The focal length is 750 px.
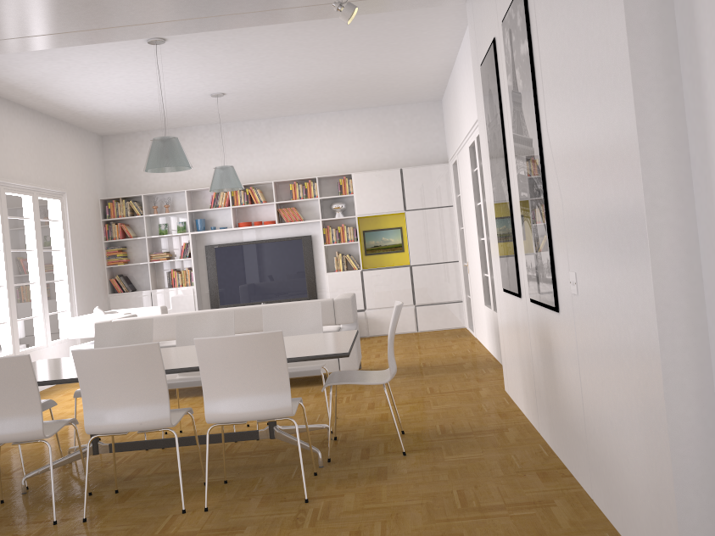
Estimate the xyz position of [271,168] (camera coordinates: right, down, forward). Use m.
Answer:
(-1.34, -1.56, 11.71)

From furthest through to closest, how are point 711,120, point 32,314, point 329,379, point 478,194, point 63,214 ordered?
point 63,214 → point 32,314 → point 478,194 → point 329,379 → point 711,120

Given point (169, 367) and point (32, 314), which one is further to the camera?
point (32, 314)

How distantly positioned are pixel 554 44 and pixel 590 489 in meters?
2.13

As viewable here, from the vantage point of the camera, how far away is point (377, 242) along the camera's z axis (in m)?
11.6

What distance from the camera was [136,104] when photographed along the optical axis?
984cm

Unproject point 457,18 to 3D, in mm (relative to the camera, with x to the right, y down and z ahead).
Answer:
(992, -2474, 7352)

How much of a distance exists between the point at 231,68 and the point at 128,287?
4.51 metres

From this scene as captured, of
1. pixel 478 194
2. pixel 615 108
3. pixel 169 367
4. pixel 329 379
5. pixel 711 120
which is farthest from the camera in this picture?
pixel 478 194

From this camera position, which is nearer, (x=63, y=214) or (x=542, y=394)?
(x=542, y=394)

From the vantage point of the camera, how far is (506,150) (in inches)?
199

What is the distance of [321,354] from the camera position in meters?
4.43

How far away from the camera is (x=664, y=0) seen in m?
2.44

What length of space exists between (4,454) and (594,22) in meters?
5.35

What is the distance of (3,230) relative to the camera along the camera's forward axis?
8579 mm

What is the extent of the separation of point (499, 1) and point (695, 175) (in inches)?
106

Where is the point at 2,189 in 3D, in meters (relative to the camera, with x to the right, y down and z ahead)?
(-4.06, -0.90, 8.60)

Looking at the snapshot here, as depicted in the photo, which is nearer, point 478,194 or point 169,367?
point 169,367

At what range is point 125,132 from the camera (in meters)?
11.7

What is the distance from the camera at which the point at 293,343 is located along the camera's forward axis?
5140 mm

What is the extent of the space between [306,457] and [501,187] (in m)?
2.30

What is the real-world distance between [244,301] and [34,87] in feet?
14.7

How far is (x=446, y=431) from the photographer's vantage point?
17.2ft
